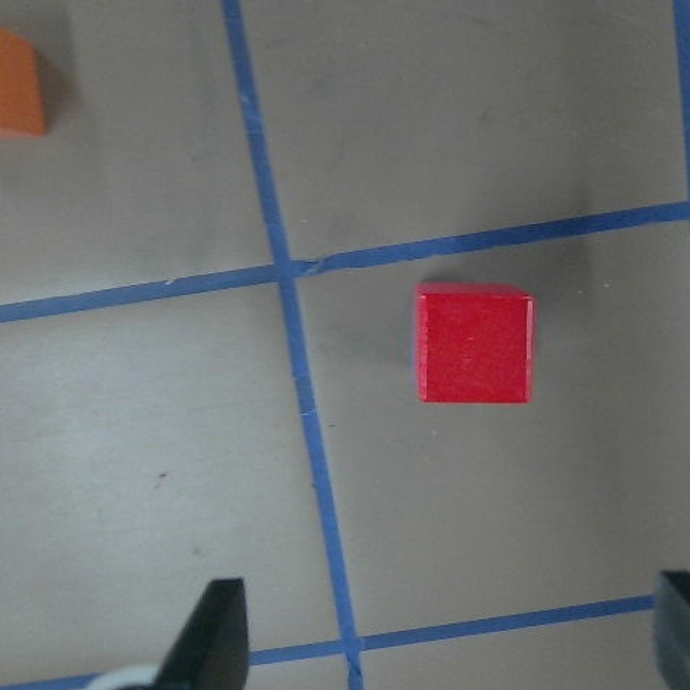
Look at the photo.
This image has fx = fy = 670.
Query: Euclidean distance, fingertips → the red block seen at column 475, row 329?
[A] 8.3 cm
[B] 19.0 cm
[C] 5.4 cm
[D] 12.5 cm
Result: [B]
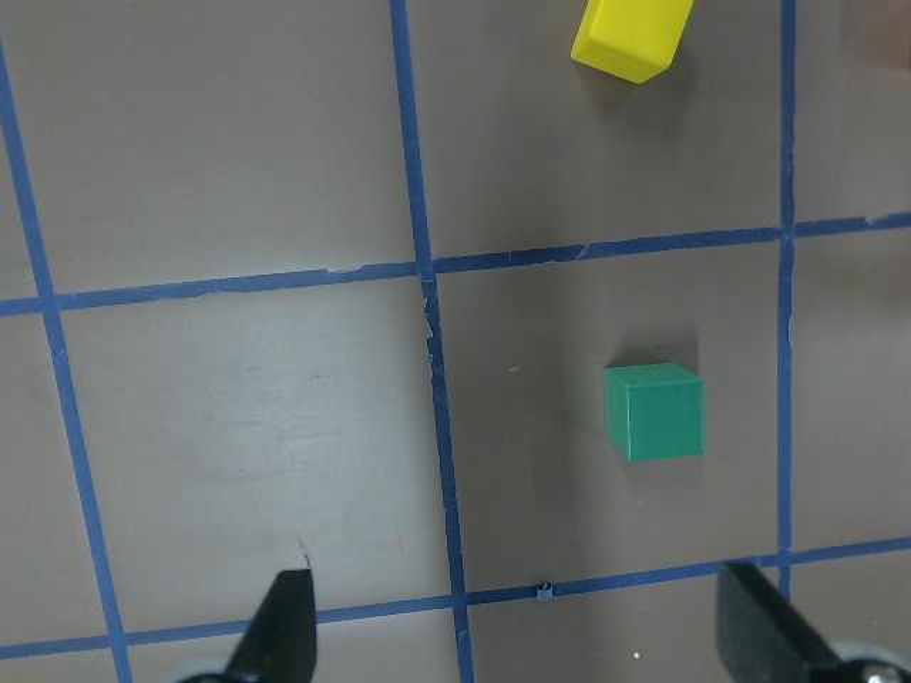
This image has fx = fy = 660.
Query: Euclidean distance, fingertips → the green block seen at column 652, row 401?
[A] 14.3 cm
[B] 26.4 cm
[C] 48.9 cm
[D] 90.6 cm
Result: [B]
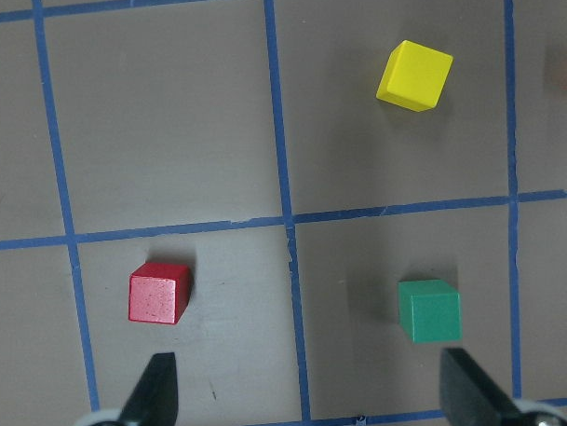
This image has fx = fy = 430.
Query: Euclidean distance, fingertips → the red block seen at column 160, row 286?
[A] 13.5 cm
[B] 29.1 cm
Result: [B]
